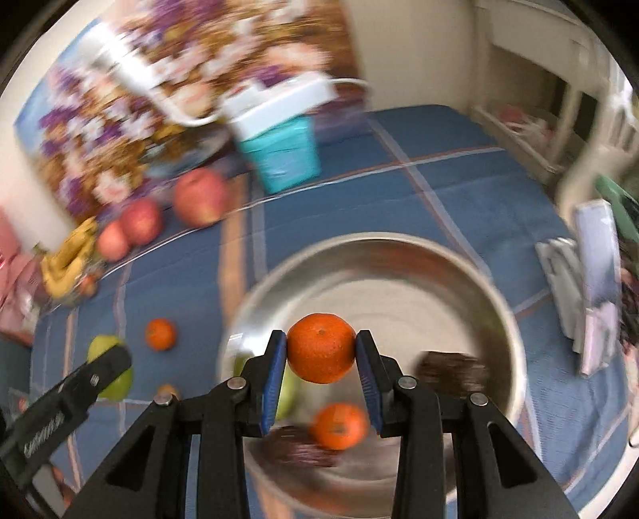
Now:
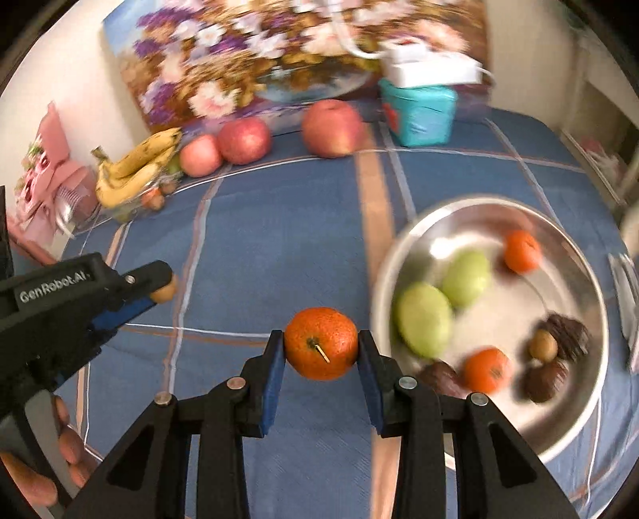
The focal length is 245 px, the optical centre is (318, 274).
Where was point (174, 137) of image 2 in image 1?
[88, 231]
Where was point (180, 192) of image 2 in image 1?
[106, 277]
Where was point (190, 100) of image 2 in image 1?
[94, 191]
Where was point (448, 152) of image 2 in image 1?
[317, 186]
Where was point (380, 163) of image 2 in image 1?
[241, 223]
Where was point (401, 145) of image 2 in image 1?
[269, 194]
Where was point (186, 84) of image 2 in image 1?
[88, 177]
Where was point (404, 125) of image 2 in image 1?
[261, 175]
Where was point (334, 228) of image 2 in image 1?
[203, 304]
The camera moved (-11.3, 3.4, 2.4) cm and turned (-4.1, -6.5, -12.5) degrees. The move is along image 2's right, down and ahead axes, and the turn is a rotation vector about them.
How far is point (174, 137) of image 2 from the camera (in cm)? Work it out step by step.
Match in image 1: (88, 231)
Lens distortion: too large to triangulate
Estimated depth ≈ 28.0 cm
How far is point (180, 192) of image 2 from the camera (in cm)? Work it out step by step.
Match in image 1: (106, 277)
Lens distortion: too large to triangulate
Estimated depth ≈ 33.4 cm
